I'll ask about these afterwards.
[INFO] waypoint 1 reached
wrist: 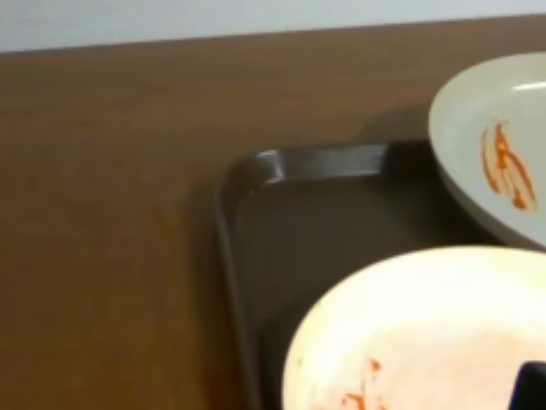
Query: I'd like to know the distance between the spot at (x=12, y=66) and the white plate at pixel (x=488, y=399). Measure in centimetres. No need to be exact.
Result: 41
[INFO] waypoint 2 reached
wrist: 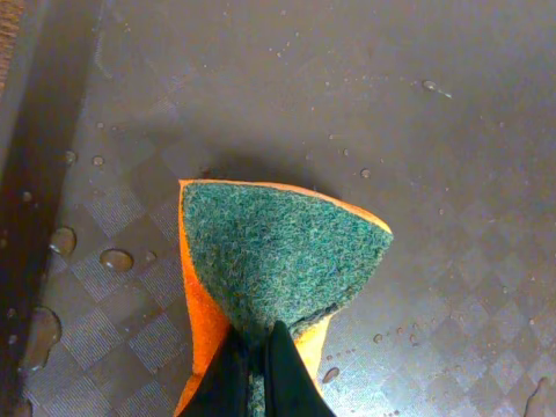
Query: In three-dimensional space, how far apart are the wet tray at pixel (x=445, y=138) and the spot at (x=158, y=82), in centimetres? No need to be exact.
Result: 11
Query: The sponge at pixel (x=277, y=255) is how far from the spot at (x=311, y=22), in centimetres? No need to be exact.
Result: 9
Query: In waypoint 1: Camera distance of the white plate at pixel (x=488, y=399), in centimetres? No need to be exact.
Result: 32
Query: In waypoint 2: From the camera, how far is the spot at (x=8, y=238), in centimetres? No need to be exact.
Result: 9
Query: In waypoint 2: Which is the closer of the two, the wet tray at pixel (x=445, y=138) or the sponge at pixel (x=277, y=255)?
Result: sponge
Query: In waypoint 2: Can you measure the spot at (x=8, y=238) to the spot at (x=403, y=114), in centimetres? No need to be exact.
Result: 13
